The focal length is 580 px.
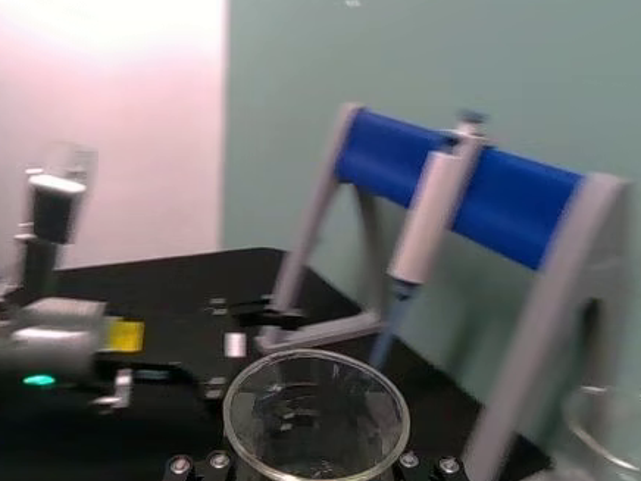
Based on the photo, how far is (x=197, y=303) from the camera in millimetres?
722

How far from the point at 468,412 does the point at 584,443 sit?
211mm

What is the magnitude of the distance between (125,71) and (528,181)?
79.5 centimetres

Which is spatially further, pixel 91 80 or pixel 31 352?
pixel 91 80

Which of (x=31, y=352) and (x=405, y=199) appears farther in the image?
(x=405, y=199)

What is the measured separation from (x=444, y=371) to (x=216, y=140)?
671 mm

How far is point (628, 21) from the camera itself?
0.432 meters

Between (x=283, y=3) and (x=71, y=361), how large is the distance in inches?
26.12

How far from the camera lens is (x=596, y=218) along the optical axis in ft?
1.180

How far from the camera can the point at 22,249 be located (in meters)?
0.304

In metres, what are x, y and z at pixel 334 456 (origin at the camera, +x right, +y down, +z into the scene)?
(0.004, 0.067, 0.179)

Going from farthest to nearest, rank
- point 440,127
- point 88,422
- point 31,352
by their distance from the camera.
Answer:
point 440,127 → point 88,422 → point 31,352

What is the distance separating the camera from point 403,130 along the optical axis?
20.29 inches

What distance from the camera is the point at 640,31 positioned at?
426 mm

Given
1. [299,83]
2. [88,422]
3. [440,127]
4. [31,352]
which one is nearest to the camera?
[31,352]

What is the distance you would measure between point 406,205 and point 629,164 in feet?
0.555

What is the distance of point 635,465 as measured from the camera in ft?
1.410

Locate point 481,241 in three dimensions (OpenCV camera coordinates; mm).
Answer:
(118, 1, 434)

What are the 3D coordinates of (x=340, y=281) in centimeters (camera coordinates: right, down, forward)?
(2.6, 5.7, 81.1)

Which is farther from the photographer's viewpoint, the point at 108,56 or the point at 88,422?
the point at 108,56

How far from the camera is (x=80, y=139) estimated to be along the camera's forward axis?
3.256ft

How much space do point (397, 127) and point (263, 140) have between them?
0.481 m

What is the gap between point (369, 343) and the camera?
683 millimetres
